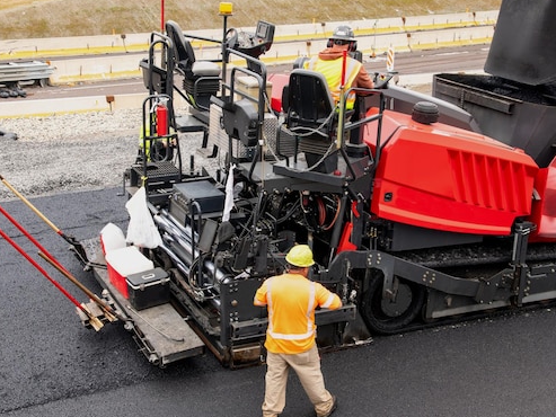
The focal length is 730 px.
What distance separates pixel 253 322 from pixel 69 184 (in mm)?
5758

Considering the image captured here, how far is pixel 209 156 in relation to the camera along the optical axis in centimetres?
754

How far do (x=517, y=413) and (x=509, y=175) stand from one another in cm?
213

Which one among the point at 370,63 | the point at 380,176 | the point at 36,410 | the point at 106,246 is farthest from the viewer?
the point at 370,63

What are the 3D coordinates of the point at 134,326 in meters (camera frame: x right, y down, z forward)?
(-1.19, 0.98, 6.04)

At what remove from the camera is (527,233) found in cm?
670

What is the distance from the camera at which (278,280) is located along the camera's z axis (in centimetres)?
515

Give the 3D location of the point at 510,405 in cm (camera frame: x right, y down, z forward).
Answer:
(175, 148, 555)

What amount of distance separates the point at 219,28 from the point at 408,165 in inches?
1034

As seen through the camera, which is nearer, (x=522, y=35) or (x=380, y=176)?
(x=380, y=176)

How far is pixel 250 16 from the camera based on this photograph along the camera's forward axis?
33299 mm

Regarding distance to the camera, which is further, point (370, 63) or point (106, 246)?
point (370, 63)

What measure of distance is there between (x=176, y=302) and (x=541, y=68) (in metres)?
4.32

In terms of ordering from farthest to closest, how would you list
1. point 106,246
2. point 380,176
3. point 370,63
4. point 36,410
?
point 370,63
point 106,246
point 380,176
point 36,410

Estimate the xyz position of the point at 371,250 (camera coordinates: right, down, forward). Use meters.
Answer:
(0.79, 0.36, 6.21)

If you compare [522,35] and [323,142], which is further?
[522,35]

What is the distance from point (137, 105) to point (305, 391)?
1169 centimetres

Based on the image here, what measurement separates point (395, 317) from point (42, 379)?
3.06m

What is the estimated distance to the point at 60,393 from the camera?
5.47m

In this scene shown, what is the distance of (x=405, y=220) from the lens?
628 cm

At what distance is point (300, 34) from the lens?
30086 mm

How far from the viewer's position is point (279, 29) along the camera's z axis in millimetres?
29845

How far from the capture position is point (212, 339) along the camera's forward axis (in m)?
6.06
